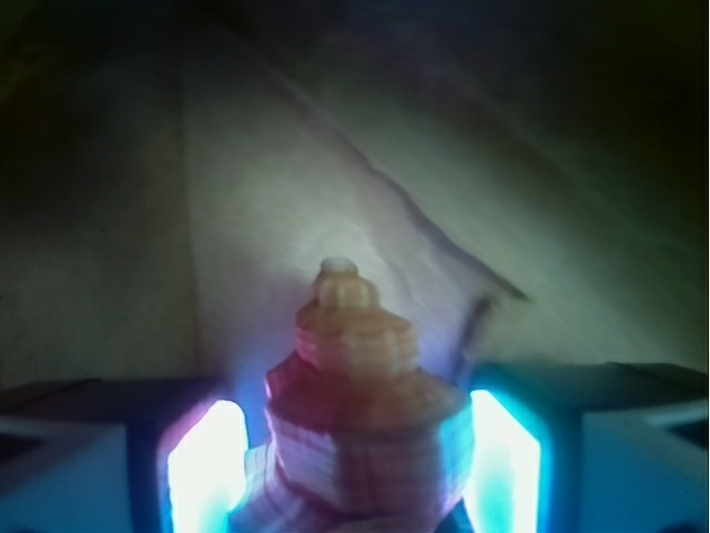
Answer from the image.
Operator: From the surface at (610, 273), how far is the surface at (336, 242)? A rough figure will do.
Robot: 6 cm.
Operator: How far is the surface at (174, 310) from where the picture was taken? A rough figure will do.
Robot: 8 cm.
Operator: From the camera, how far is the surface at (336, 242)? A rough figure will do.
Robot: 8 cm.
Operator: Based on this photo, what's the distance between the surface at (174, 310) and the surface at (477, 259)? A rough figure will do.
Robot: 7 cm.
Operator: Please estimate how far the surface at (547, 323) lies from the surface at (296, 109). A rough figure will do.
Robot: 7 cm.
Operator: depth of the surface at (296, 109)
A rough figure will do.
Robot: 7 cm.
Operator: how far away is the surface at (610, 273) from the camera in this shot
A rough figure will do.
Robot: 8 cm.
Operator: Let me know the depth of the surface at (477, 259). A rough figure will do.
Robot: 8 cm.
